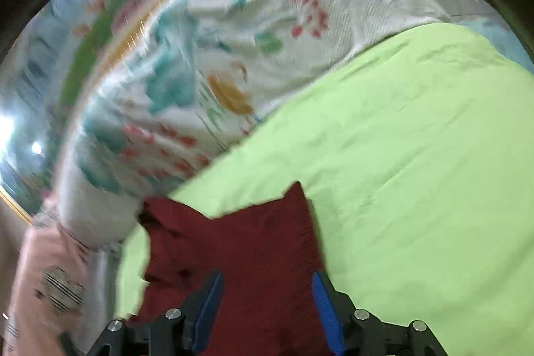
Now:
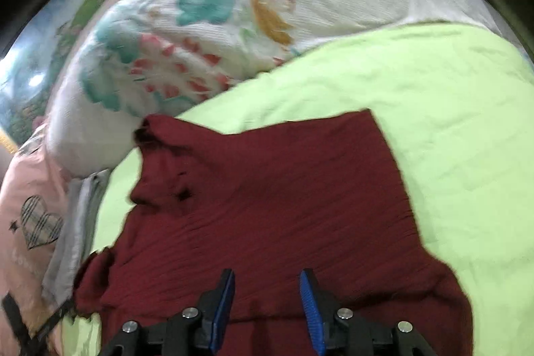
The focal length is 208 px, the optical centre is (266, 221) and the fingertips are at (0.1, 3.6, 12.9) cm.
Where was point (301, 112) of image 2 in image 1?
[264, 191]
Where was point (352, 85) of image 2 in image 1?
[303, 155]
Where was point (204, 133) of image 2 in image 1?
[193, 218]
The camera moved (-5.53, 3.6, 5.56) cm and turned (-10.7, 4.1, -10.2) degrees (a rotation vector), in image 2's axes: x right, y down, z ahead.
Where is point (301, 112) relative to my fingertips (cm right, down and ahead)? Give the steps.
Same point in image 1: (264, 191)
Lens distortion: too large to triangulate
Depth by eye ≈ 22.8 cm
Right of the camera ≈ 4.3 cm
Down from the camera ≈ -13.4 cm
Offset = (right, down, depth) - fingertips = (4.3, -13.4, 22.8) - (0.1, 3.6, 12.9) = (4.2, -17.0, 9.9) cm
Between the fingers? no
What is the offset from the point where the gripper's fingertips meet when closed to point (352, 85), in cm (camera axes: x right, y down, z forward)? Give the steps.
Same point in image 1: (303, 155)
Lens distortion: too large to triangulate
Depth by eye ≈ 19.8 cm
Right of the camera ≈ 10.5 cm
Down from the camera ≈ -16.6 cm
Offset = (right, down, depth) - fingertips = (10.5, -16.6, 19.8) - (0.1, 3.6, 12.9) = (10.4, -20.2, 6.9) cm
Between the fingers? no
